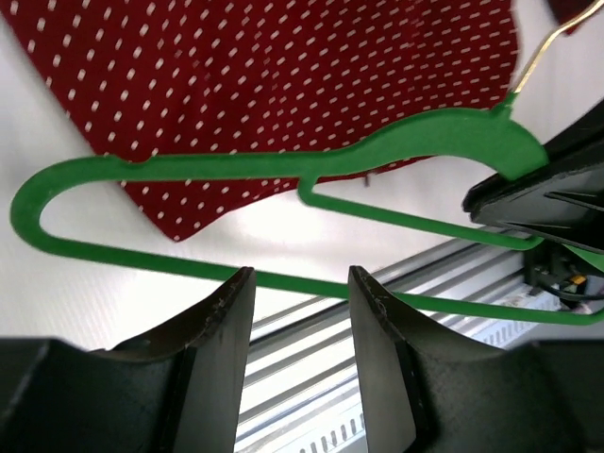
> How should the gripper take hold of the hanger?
Pinch its thin lower bar gently
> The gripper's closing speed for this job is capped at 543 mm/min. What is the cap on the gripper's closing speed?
543 mm/min
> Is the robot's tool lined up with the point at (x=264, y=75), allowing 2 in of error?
Yes
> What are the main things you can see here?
Green hanger, red dotted cloth, black grippers, metallic rails
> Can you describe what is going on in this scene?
A green hanger with a metal hook is held near a dark gripper on the right, above a pale surface. Behind it lies a dark red cloth with small white dots. Two black gripper fingers reach in from the bottom edge, and there are metallic rails and some blurry equipment at the lower right.
